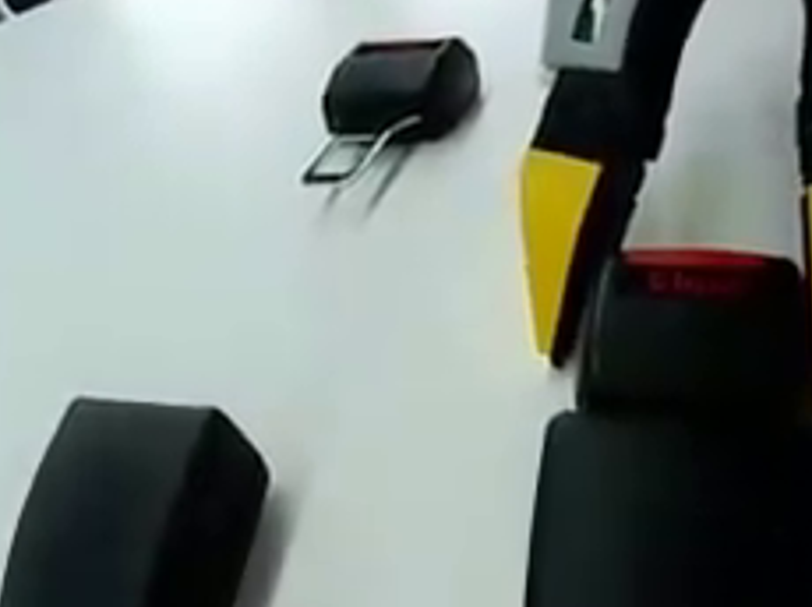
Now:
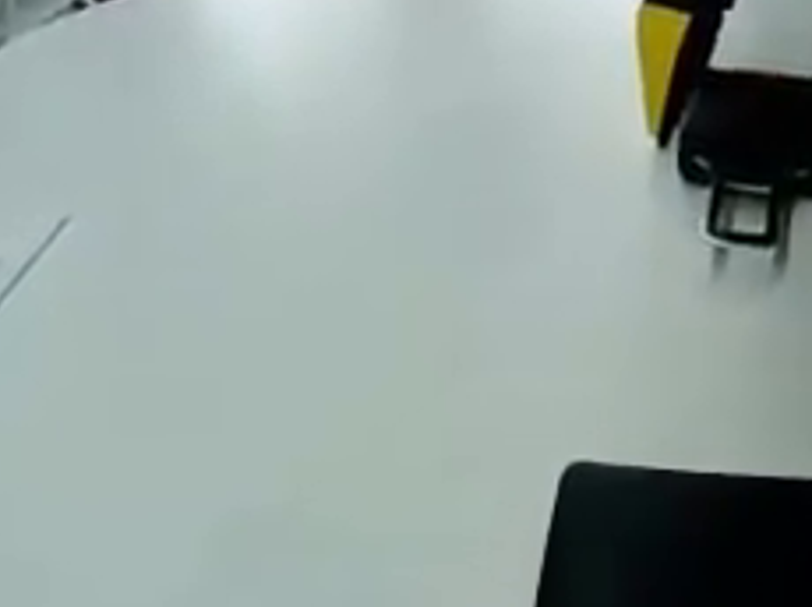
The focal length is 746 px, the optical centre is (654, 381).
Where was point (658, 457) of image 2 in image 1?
[181, 396]
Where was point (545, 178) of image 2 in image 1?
[207, 170]
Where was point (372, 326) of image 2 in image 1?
[49, 307]
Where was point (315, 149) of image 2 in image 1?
[68, 163]
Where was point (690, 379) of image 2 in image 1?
[228, 331]
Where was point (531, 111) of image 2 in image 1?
[228, 110]
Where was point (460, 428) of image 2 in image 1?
[71, 381]
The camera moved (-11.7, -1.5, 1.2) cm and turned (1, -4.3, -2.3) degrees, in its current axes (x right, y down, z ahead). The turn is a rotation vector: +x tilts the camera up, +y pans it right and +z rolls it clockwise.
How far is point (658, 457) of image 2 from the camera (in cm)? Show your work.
In image 1: (181, 396)
Lens distortion: too large to triangulate
Depth by eye ≈ 17.1 cm
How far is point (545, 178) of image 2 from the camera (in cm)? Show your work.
In image 1: (207, 170)
Lens distortion: too large to triangulate
Depth by eye ≈ 25.1 cm
